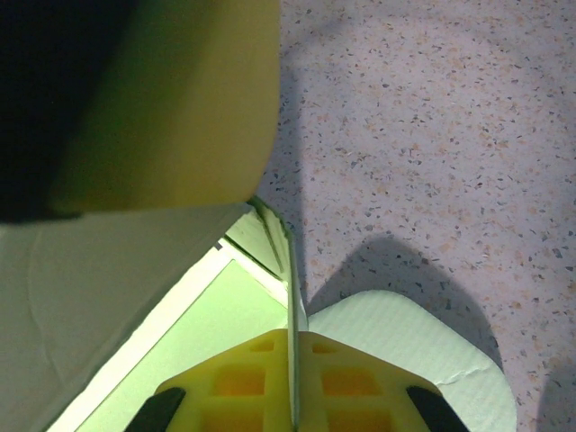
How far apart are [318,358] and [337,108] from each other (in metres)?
0.16

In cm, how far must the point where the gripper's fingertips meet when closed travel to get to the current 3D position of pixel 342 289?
6.8

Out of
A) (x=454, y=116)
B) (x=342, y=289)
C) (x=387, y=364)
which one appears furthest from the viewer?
(x=454, y=116)

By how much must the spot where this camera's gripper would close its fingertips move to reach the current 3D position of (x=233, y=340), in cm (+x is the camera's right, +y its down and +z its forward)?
(-2.5, 1.7, 5.6)

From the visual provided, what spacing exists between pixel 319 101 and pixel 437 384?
152mm

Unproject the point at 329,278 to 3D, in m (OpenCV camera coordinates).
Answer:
(0.018, 0.027, 0.159)

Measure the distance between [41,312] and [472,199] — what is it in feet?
0.57

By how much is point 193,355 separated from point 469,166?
0.523 ft

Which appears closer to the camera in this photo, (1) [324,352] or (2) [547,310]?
(1) [324,352]

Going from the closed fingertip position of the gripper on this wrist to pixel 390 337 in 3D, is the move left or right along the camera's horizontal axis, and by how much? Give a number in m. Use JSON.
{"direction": "right", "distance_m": 0.040}

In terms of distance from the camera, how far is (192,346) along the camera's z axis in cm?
15.0

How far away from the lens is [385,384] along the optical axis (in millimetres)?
63

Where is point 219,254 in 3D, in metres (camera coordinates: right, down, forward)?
(-0.033, 0.016, 0.165)

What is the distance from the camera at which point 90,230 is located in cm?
6.6

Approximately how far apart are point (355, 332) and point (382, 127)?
109mm

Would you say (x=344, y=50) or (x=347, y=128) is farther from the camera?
(x=344, y=50)

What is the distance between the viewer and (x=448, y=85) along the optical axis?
0.20m

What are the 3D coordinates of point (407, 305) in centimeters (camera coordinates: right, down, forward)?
(4.9, 3.6, 14.6)

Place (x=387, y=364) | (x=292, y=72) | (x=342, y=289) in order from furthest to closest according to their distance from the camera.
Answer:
(x=292, y=72) > (x=342, y=289) > (x=387, y=364)

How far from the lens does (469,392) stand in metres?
0.13

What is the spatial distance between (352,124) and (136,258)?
0.499 ft

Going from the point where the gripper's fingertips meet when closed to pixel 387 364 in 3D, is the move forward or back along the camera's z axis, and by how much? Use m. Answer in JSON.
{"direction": "back", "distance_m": 0.022}

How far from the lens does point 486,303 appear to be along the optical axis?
0.15 meters

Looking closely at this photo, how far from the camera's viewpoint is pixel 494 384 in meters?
0.13

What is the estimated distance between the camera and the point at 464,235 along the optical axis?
163 mm

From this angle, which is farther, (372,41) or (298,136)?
(372,41)

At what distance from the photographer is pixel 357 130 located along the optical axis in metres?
0.19
